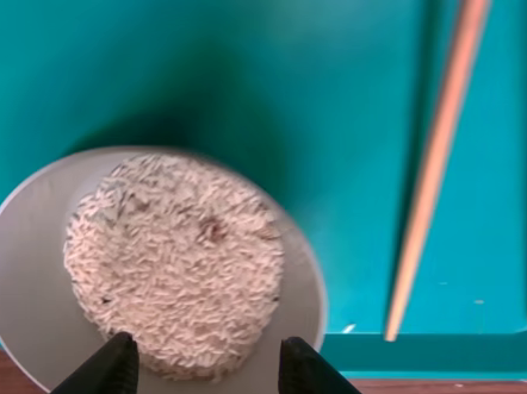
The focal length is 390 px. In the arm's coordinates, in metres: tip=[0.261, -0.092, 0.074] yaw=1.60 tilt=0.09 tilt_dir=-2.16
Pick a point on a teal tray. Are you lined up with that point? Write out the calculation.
Teal tray: at (284, 85)
Spot straight below the gripper: (220, 233)
Gap right in the image ≈ 0.023 m
Gap up in the image ≈ 0.057 m
Image right, in the arm's axes = (cos(yaw), sin(yaw)) = (cos(1.60), sin(1.60)) = (-0.029, 1.000)
Image up, in the arm's axes = (-sin(yaw), cos(yaw)) = (-1.000, -0.029)
Move = gap right × image right + gap up × image up = 0.023 × (-0.029, 1.000) + 0.057 × (-1.000, -0.029) = (-0.058, 0.021) m
New position = tip + move = (0.261, -0.092) + (-0.058, 0.021) = (0.203, -0.071) m
Length of the move = √((-0.058)² + 0.021²) = 0.062 m
Lined up (within 0.02 m)? 0.062 ≥ 0.02, so no
